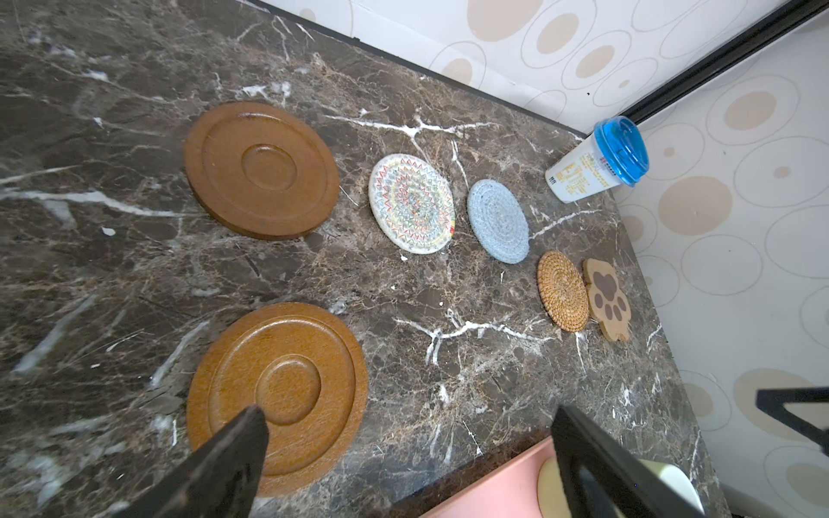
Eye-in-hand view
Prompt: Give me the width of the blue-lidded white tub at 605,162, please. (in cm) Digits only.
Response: 7.7

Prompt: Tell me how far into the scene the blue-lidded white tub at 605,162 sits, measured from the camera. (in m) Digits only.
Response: 0.399

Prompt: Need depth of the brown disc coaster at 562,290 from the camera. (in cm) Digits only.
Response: 40.0

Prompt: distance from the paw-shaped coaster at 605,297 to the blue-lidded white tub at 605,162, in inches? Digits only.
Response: 7.5

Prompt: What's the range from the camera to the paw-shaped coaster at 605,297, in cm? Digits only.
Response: 45.2

